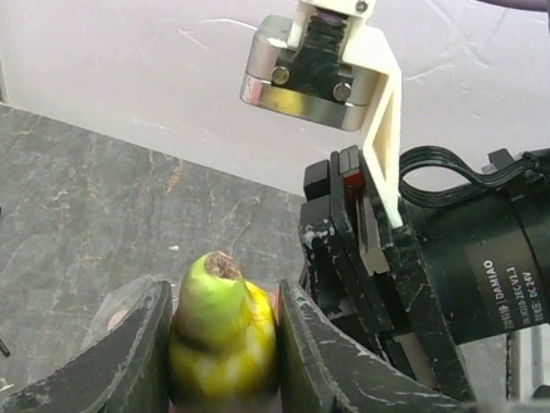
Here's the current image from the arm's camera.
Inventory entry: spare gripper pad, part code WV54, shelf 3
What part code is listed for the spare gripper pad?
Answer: The part code listed is WV54.
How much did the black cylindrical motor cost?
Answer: The photo can't show its price.
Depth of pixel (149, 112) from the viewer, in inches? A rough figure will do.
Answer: 28 inches
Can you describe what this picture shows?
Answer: A dark gripper holds a yellow and green object above a grey marbled surface, with black robotic hardware and a cream-coloured bracket on the right.
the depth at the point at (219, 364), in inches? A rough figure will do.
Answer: 4 inches
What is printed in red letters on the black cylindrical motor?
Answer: The lettering is white, not red.
